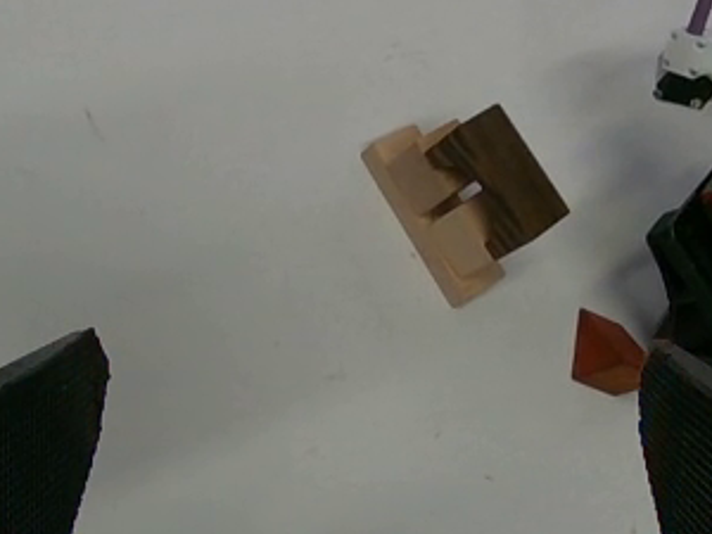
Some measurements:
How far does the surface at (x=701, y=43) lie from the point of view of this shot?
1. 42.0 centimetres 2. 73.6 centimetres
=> 1
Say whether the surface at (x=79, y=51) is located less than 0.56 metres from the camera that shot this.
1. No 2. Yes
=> 2
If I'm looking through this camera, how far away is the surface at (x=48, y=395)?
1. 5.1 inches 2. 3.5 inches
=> 1
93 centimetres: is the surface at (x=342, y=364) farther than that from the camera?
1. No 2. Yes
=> 1
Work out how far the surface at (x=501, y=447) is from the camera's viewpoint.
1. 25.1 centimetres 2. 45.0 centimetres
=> 2
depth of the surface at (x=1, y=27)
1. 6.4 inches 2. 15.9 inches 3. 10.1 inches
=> 2
